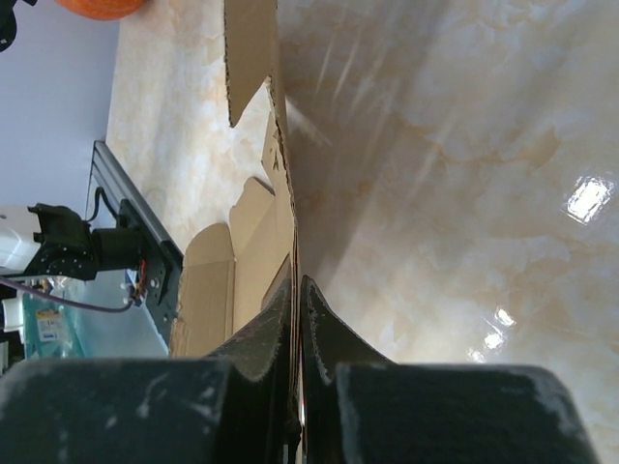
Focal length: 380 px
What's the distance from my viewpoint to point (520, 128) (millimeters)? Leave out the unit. 194
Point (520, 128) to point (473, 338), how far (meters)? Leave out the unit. 0.118
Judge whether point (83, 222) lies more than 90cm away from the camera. No.
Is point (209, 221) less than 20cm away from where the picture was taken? No.
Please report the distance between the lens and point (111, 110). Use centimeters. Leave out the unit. 66.5
